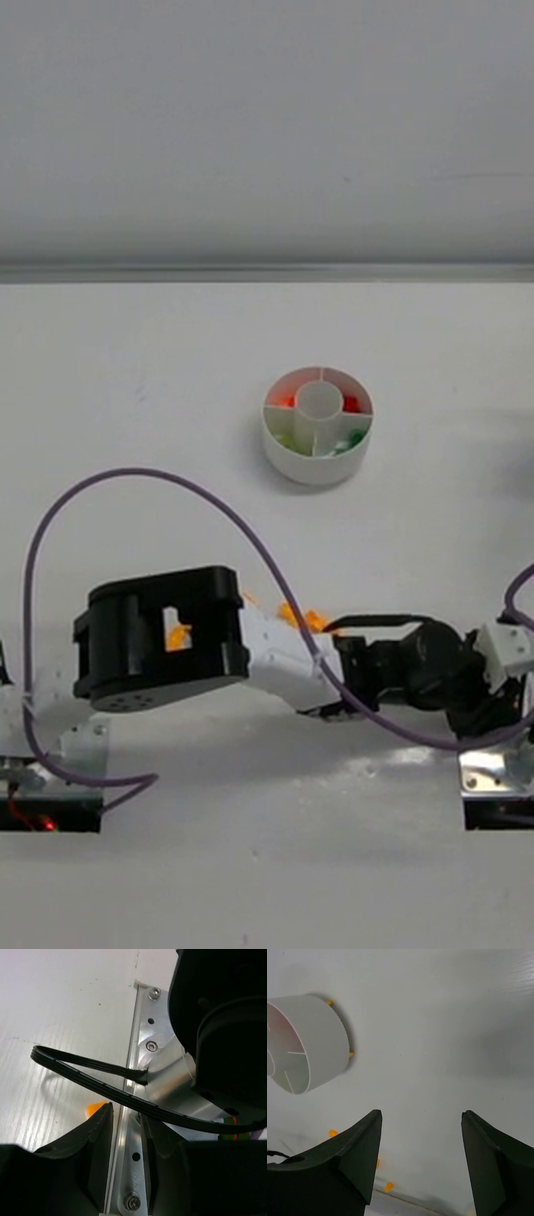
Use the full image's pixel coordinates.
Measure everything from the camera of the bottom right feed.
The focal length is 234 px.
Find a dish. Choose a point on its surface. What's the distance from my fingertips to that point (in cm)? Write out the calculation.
Where the fingertips would meet: at (421, 1114), depth: about 14.9 cm
Dish: at (315, 1036), depth: about 32.0 cm
Ahead = object depth - fingertip depth = 32.0 - 14.9 = 17.1 cm
Right of the fingertips: about -14.9 cm
Down from the fingertips: about -8.2 cm
Distance = sqrt(ahead^2 + right^2 + down^2) = sqrt(17.1^2 + (-14.9)^2 + (-8.2)^2) = 24.1 cm
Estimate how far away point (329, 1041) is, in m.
0.340
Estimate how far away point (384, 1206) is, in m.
0.553
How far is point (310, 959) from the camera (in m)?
0.368
